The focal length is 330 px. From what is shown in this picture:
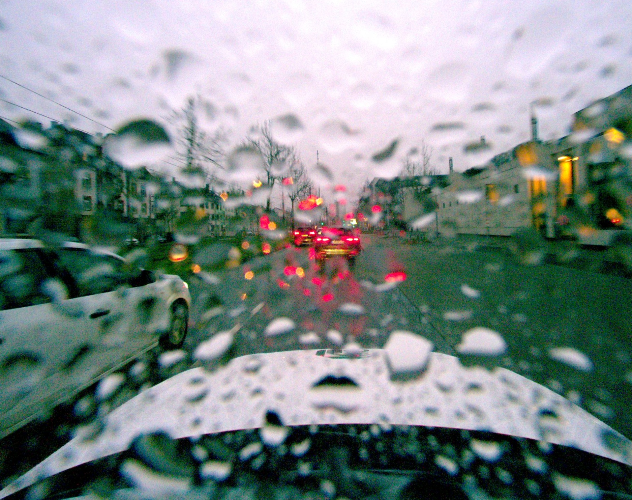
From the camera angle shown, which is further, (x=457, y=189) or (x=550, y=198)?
(x=457, y=189)

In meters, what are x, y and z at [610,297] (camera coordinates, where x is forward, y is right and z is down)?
(5.34, 5.06, 0.81)

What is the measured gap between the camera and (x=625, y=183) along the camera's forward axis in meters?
10.4

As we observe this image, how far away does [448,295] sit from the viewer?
6623mm

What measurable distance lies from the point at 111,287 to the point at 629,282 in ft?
29.2

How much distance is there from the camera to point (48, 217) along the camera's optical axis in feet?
161

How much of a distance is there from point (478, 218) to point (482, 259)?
19.6 meters

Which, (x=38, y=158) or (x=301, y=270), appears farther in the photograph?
(x=38, y=158)

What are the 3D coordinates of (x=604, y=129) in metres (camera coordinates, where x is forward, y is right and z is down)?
(11.15, 10.74, -4.41)

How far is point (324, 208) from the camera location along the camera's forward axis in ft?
40.6

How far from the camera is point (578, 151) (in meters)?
12.5

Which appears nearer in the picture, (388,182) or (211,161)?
(211,161)

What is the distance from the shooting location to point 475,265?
10.3m

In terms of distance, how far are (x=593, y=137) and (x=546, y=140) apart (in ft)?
33.1

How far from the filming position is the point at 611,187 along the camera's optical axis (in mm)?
10626

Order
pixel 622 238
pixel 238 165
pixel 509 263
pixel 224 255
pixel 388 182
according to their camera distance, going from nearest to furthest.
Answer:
pixel 509 263 < pixel 622 238 < pixel 224 255 < pixel 238 165 < pixel 388 182

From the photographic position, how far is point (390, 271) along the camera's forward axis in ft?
35.9

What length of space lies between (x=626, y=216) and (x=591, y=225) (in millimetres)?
1826

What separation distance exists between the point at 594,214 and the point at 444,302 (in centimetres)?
1065

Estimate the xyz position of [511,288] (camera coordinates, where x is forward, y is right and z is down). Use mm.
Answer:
(6707, 4129, 795)

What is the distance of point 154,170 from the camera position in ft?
91.8

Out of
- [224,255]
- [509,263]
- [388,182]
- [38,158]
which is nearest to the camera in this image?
[509,263]

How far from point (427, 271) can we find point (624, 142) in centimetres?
841
